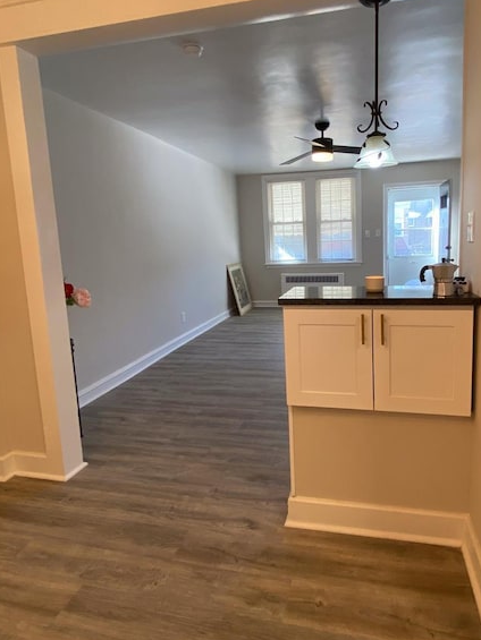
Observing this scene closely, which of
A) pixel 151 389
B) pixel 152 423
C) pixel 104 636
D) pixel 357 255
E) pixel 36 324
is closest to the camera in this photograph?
pixel 104 636

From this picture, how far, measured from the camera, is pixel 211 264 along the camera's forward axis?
6.69 metres

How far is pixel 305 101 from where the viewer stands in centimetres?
361

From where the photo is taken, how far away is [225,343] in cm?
555

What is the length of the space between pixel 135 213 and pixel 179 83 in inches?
66.6

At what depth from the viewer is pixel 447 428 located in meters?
1.76

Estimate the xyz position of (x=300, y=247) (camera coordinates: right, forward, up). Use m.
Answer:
(1.17, 7.74, 1.42)

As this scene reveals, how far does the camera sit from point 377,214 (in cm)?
709

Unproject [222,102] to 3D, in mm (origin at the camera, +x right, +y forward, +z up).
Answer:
(-151, 3665, 2004)

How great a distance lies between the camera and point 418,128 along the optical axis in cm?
463

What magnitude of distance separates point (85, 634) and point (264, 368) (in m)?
2.97

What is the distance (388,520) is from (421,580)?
283 mm

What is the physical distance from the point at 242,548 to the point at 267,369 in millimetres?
2492

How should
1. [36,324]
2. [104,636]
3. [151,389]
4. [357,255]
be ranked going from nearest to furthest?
[104,636] < [36,324] < [151,389] < [357,255]

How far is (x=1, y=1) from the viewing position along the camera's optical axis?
2.09 metres

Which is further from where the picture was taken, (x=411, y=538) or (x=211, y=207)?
(x=211, y=207)

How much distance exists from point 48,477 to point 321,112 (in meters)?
3.82

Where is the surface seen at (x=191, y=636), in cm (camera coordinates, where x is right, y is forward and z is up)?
(-16, 156, -111)

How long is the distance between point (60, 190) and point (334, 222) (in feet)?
16.9

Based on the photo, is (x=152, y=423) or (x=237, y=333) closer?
(x=152, y=423)

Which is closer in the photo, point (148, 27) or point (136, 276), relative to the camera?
point (148, 27)

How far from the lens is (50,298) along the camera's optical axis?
8.18 ft

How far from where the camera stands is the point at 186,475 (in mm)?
2575
